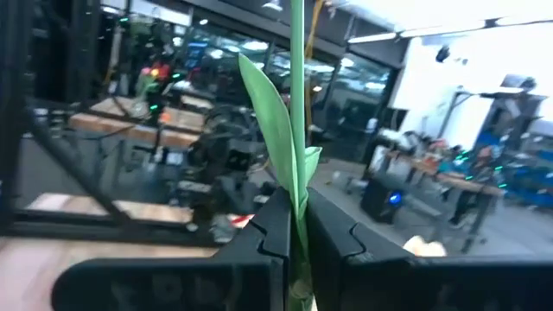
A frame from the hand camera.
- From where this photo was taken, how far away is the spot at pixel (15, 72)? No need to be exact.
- roughly 17 in
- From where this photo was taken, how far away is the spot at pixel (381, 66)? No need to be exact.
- roughly 188 in
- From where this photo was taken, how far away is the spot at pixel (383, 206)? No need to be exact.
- roughly 125 in
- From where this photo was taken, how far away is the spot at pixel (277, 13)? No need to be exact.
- roughly 166 in
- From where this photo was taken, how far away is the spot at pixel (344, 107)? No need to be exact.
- roughly 191 in
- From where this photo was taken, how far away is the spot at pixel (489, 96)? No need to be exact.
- roughly 132 in
